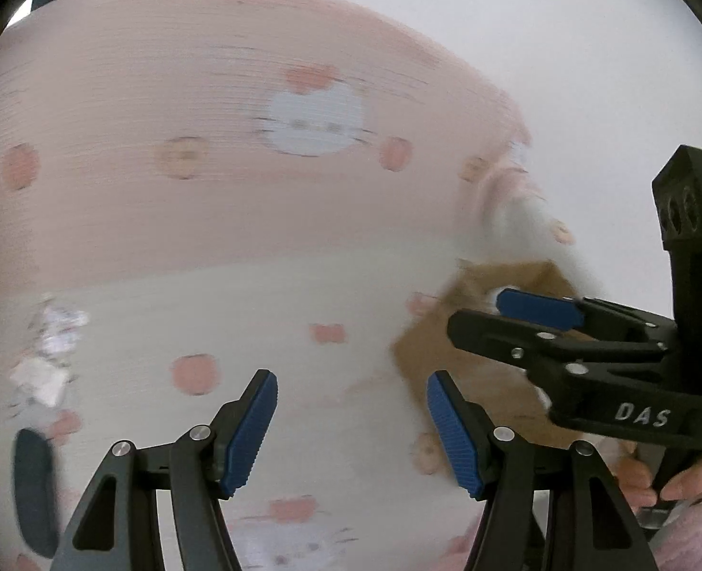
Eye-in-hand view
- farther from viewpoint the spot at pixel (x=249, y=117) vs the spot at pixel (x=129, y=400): The spot at pixel (x=249, y=117)
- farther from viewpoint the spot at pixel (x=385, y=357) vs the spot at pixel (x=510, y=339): The spot at pixel (x=385, y=357)
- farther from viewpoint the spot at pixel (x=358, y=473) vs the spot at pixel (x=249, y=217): The spot at pixel (x=249, y=217)
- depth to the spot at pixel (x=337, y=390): 357 mm
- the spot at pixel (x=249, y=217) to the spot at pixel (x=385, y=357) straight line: 279 mm
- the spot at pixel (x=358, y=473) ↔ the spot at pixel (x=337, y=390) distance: 110 mm
